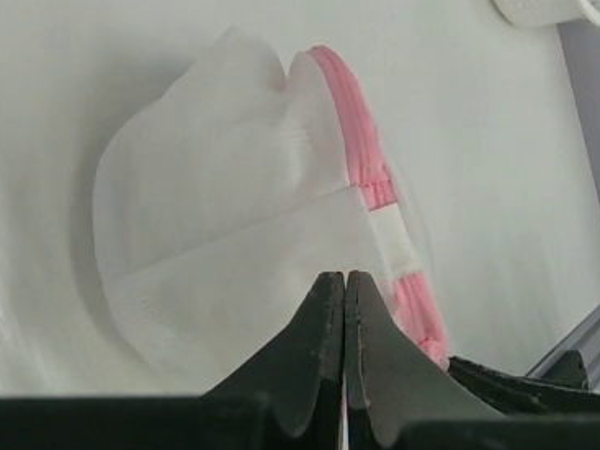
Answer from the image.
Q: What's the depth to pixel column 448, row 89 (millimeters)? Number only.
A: 518
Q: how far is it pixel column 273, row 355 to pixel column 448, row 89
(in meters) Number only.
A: 0.461
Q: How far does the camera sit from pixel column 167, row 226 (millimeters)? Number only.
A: 247
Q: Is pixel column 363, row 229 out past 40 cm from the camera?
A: no
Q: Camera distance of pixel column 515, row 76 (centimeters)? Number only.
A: 60.8
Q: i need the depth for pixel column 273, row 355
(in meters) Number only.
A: 0.095
